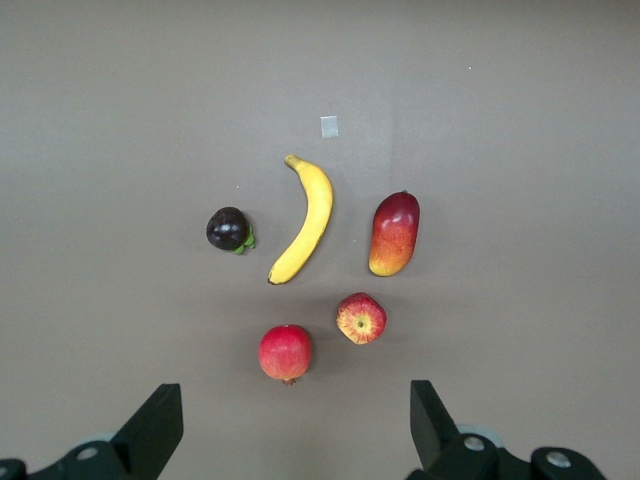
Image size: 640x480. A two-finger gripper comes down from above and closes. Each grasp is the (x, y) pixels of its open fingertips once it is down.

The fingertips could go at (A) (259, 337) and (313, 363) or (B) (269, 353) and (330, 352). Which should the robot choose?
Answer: A

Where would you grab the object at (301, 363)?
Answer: [[257, 339], [314, 362]]

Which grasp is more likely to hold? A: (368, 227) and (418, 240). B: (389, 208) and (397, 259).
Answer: A

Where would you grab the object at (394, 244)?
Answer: [[364, 231], [422, 236]]

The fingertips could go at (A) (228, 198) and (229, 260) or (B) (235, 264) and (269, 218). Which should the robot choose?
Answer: A

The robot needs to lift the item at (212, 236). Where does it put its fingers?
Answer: [[225, 200], [241, 257]]

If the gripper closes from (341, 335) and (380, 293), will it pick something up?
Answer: Yes

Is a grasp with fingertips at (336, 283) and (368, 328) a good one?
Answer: No

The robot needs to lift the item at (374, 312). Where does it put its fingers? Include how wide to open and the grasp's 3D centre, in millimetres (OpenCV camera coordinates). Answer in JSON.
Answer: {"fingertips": [[330, 319], [391, 310]], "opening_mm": 89, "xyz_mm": [55, 102, 560]}

